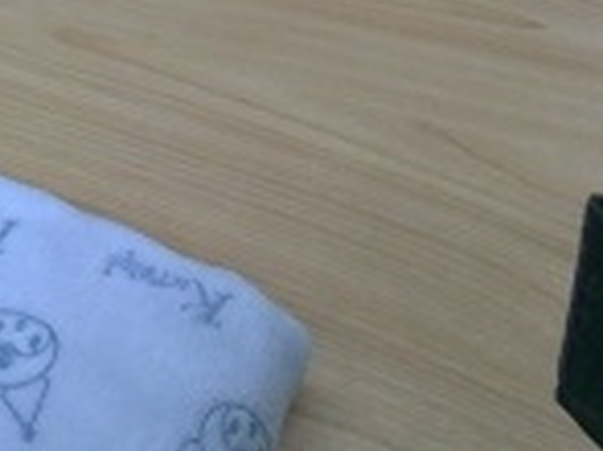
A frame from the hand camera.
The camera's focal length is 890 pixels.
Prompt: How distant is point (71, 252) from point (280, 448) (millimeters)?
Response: 61

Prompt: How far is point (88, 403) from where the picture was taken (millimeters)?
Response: 164

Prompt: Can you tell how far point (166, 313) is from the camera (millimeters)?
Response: 175

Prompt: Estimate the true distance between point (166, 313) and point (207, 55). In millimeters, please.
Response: 119

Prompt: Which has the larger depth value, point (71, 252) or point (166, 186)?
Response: point (166, 186)

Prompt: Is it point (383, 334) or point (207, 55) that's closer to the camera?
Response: point (383, 334)

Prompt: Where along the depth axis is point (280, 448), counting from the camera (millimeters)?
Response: 195

